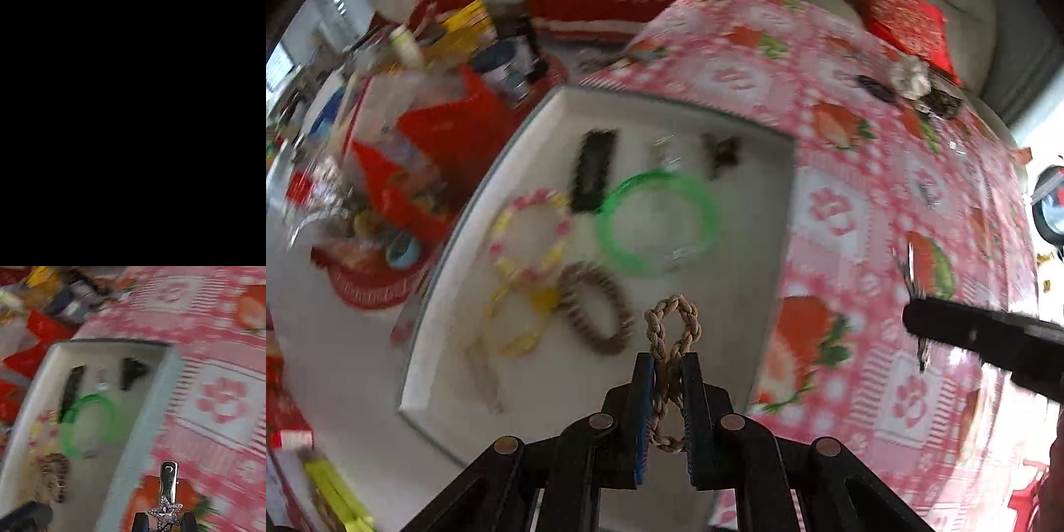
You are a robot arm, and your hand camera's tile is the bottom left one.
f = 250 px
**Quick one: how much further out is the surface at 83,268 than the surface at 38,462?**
137 cm.

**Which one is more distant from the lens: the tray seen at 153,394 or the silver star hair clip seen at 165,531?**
The tray.

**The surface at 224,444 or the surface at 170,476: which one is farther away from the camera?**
The surface at 224,444.

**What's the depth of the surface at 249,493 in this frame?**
16 cm.

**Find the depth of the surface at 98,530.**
18 cm.

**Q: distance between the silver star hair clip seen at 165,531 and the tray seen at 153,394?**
12 cm.

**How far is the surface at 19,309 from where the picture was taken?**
85 cm.

